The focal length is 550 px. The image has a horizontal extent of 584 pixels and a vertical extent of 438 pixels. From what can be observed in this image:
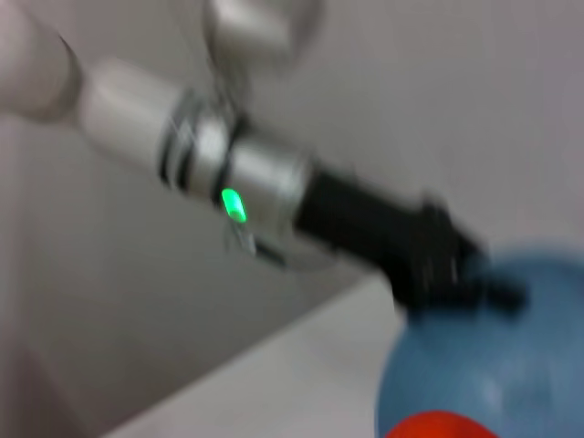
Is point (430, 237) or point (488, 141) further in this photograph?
point (488, 141)

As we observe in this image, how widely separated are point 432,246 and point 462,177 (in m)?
0.318

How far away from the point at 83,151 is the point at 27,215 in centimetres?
20.4

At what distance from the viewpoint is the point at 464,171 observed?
2.203ft

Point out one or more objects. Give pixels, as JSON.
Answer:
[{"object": "bowl", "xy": [484, 366]}]

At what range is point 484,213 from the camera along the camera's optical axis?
0.677 metres

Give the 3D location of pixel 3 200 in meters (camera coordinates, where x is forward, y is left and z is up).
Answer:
(1.240, 0.655, 0.045)

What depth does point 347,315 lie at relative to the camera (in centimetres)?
76.6

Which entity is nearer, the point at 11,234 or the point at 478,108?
the point at 478,108

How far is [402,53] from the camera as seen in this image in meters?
0.658

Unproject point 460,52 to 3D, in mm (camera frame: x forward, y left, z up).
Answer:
(584, -170, 176)

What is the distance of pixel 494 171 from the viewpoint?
63.0 cm

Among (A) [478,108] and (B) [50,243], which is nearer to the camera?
(A) [478,108]

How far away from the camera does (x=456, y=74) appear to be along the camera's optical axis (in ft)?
1.980

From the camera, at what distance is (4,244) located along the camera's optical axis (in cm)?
127.7

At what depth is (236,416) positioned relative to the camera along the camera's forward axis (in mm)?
682

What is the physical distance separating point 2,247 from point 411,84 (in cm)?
104.1

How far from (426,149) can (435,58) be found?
0.416 ft
